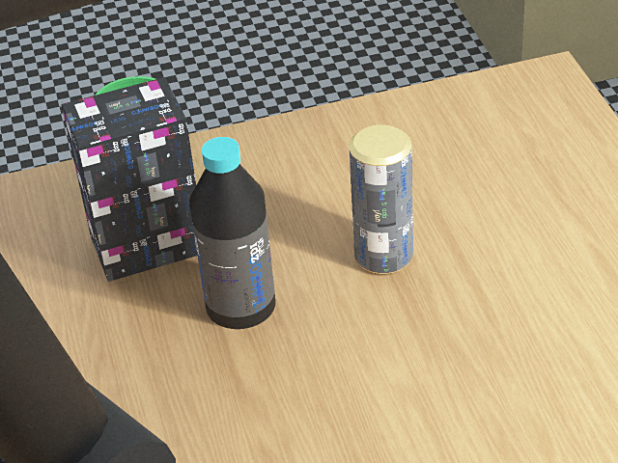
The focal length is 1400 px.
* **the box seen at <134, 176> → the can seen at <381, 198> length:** 21.2 cm
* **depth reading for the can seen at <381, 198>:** 118.4 cm
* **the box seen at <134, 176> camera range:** 119.7 cm
